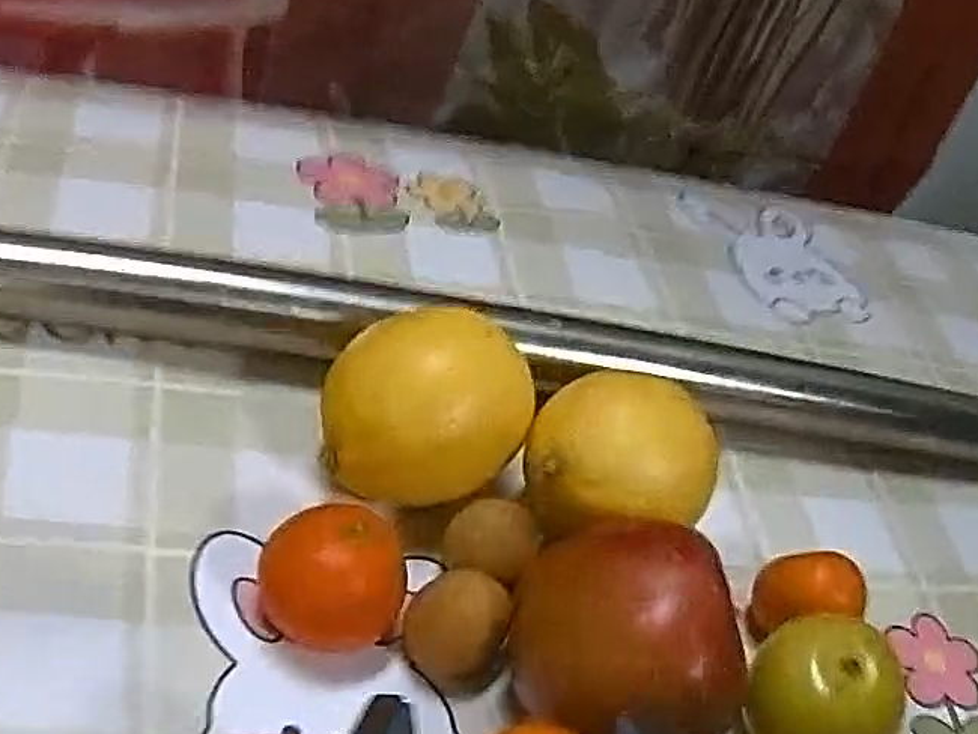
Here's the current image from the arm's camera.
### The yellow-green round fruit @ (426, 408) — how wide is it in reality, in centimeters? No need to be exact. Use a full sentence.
From the image, the width of the yellow-green round fruit @ (426, 408) is estimated at 6 centimeters.

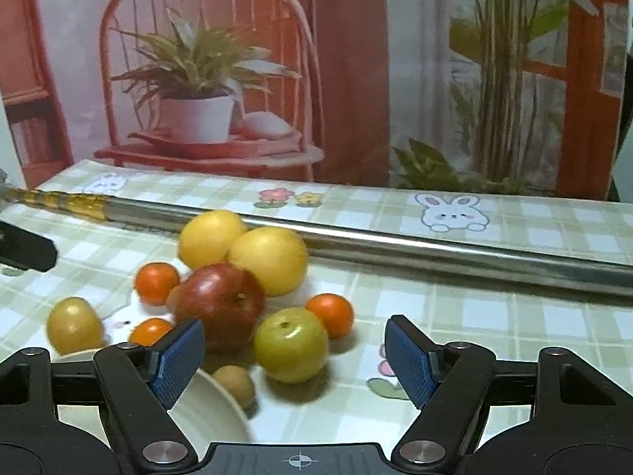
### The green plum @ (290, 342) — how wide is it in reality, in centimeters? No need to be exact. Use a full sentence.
From the image, the width of the green plum @ (290, 342) is estimated at 4 centimeters.

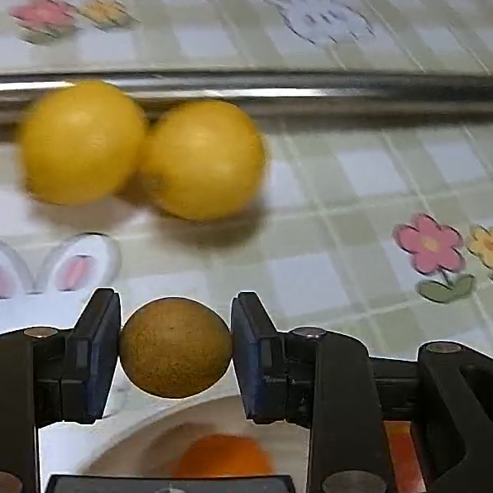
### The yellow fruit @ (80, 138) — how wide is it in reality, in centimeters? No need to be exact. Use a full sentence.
From the image, the width of the yellow fruit @ (80, 138) is estimated at 6 centimeters.

